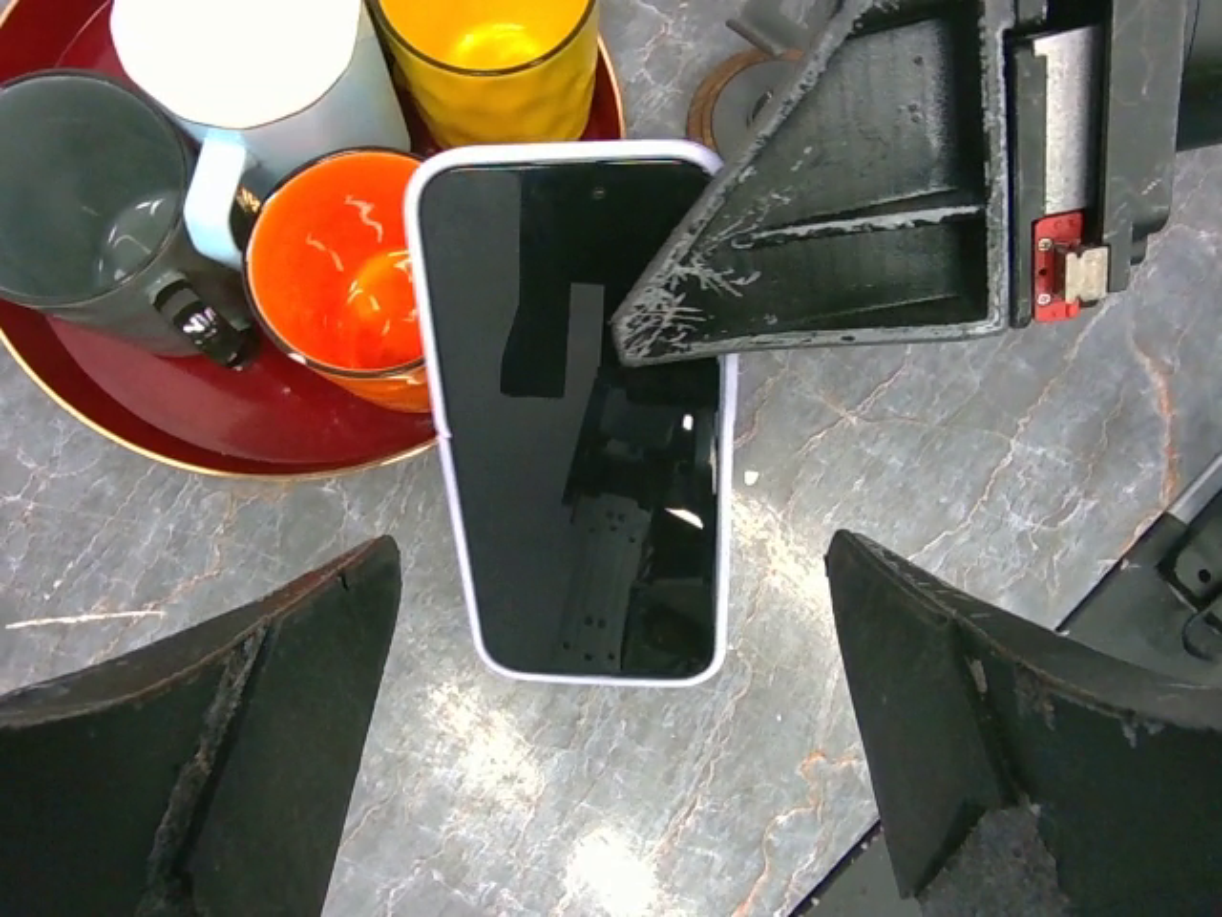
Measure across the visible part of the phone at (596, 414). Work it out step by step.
True span ≈ 7.5 cm
Opposite edges: (435, 429), (735, 402)
Apparent span = √((735 - 435)² + (429 - 402)²) = 301 px
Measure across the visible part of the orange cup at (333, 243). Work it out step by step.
True span ≈ 8.5 cm
Opposite edges: (330, 157), (339, 384)
Apparent span = √((339 - 330)² + (384 - 157)²) = 227 px
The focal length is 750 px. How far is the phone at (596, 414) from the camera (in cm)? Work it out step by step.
Depth = focal length × true span / apparent span = 750 × 7.5 / 301 = 18.7 cm
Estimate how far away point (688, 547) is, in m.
0.198
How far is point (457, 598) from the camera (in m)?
0.340
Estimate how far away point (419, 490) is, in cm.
34.5
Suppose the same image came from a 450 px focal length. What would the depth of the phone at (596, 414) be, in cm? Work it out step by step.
Depth = focal length × true span / apparent span = 450 × 7.5 / 301 = 11.2 cm
